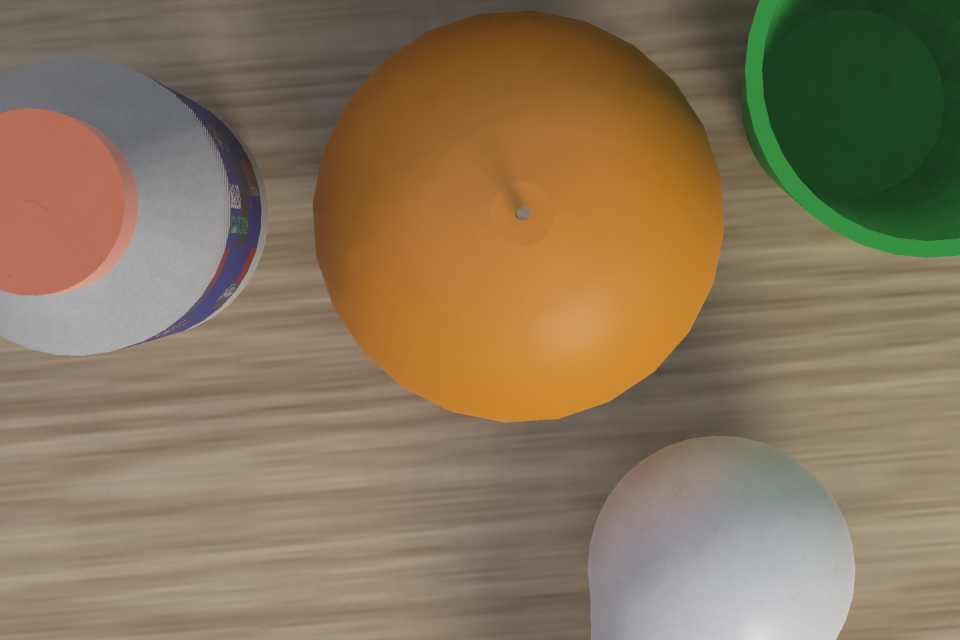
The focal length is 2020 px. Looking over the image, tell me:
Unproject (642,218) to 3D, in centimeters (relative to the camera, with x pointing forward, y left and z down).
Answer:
(36.8, -3.0, -1.8)

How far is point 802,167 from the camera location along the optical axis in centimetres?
43.3

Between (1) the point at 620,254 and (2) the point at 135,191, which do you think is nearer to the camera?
(2) the point at 135,191

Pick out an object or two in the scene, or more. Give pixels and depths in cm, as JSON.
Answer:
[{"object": "bottle", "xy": [118, 209], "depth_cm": 32.4}]

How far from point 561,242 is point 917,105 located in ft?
0.36

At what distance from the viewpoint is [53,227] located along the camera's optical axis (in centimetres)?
32.4

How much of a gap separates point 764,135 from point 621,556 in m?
0.09

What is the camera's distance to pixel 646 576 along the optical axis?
0.39 m

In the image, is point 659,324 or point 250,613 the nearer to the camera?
point 659,324

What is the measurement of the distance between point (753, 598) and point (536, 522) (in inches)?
2.65

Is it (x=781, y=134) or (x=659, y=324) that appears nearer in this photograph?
(x=659, y=324)

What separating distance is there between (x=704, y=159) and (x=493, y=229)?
0.155ft

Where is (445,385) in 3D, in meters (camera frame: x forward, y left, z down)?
(0.382, 0.007, 0.012)

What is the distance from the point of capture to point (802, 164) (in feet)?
1.42

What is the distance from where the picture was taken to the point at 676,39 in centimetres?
43.6

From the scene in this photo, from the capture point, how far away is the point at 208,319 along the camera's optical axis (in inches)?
17.15

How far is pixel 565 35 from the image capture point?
1.246 feet

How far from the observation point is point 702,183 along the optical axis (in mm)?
380
